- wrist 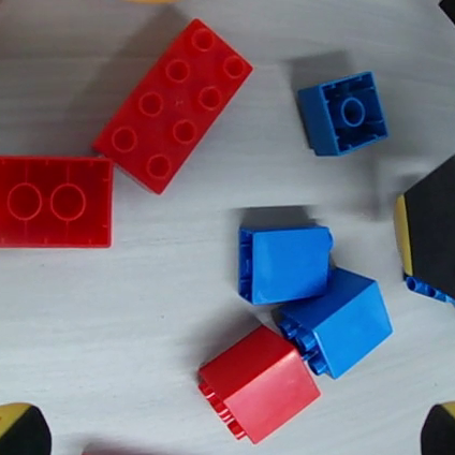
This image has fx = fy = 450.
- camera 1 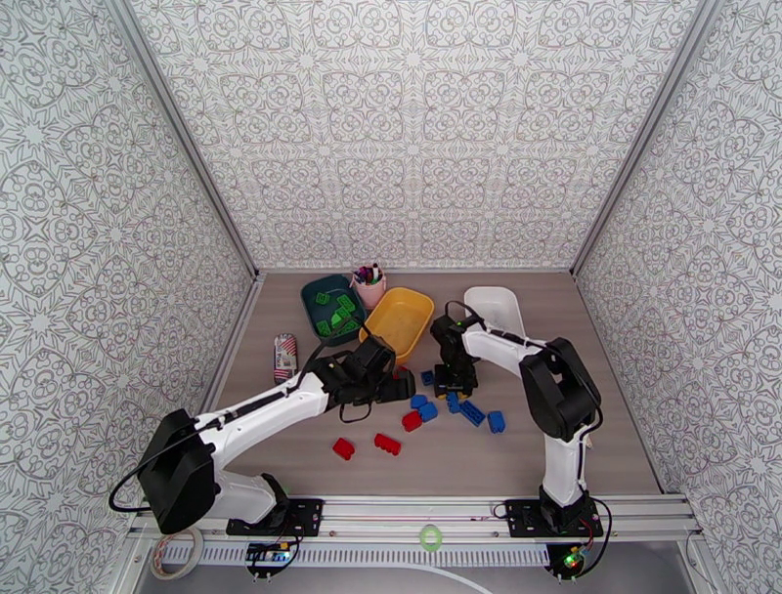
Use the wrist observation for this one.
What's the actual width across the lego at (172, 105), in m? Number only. 0.03
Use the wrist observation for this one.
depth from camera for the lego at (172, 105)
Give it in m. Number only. 0.16
